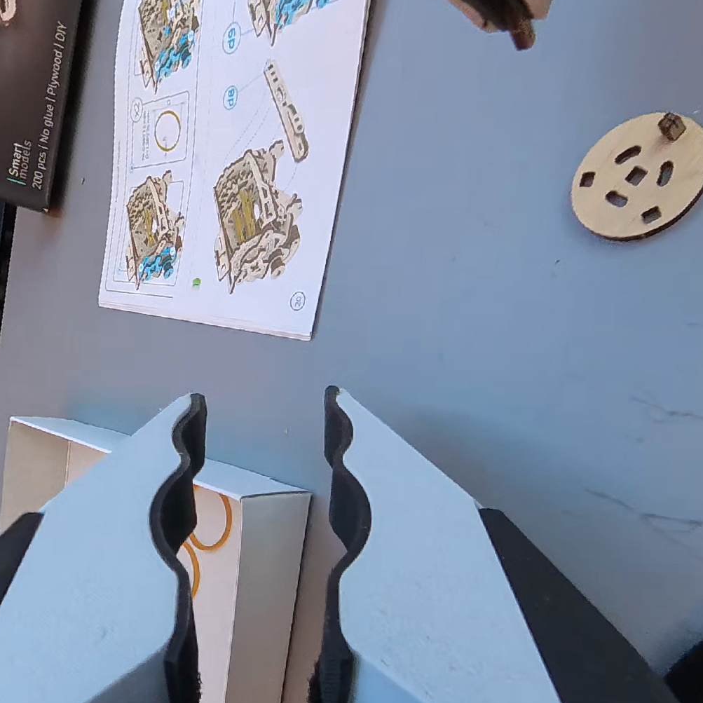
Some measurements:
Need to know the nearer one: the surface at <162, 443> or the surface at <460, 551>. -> surface at <460, 551>
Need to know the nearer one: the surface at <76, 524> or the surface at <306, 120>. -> surface at <76, 524>
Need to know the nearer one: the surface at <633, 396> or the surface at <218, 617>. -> surface at <633, 396>
